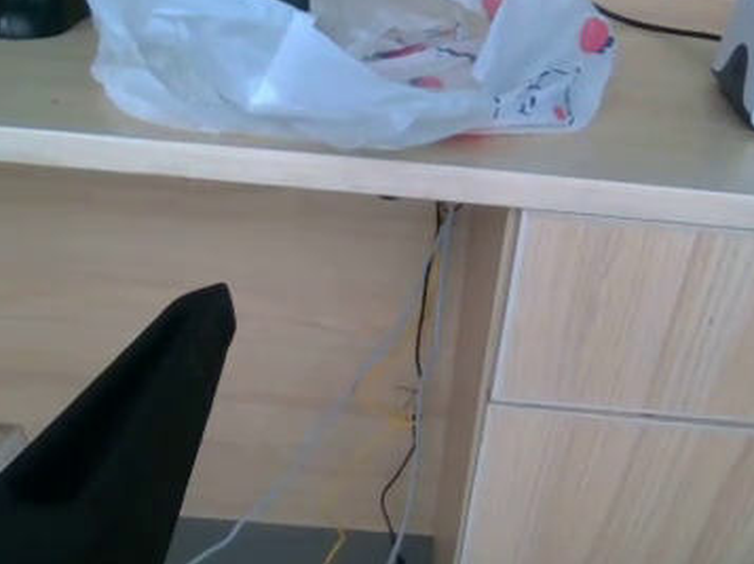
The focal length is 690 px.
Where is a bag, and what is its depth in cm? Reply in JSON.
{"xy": [453, 45], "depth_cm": 45.7}
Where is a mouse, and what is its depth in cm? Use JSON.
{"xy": [30, 7], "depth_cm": 41.7}
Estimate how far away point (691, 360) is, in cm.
40.4
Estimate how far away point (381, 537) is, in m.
1.152
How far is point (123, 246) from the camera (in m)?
0.872
